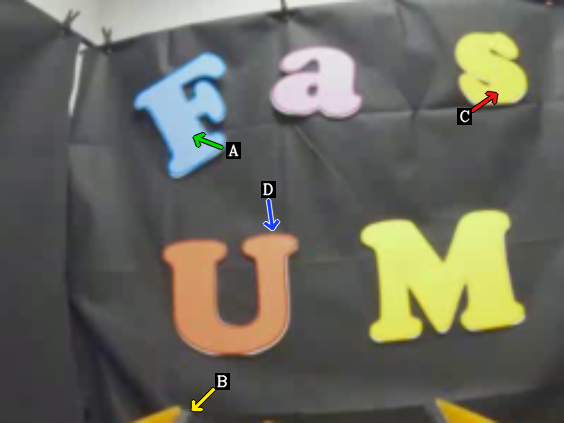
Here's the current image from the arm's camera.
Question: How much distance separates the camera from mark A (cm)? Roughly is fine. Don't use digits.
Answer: One hundred nineteen centimetres.

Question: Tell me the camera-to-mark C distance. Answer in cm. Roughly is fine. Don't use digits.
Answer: One hundred nine centimetres.

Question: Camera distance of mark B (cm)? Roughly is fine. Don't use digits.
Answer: Ninety-six centimetres.

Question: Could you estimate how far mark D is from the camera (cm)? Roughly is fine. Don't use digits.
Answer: One hundred seven centimetres.

